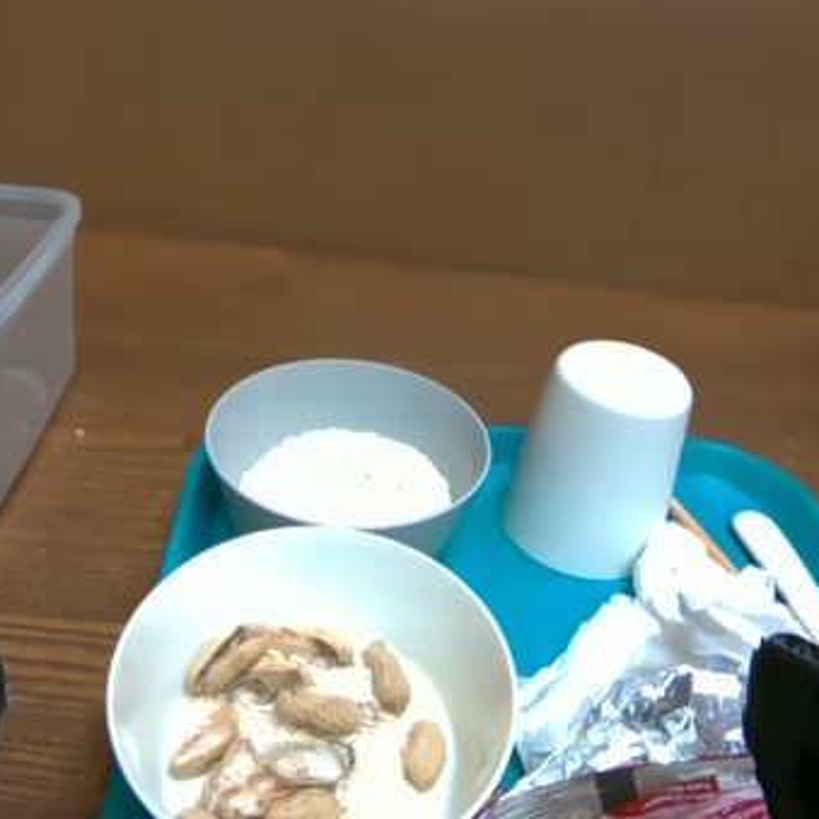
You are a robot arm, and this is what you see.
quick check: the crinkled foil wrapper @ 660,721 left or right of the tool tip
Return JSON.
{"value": "right"}
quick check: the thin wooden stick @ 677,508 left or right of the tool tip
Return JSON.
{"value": "right"}
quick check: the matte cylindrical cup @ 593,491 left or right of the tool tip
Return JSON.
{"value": "right"}
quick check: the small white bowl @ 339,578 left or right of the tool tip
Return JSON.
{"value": "left"}
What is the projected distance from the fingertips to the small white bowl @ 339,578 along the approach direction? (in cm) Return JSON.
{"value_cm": 15.3}
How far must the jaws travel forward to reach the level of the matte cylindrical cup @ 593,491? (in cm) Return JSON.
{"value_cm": 19.9}
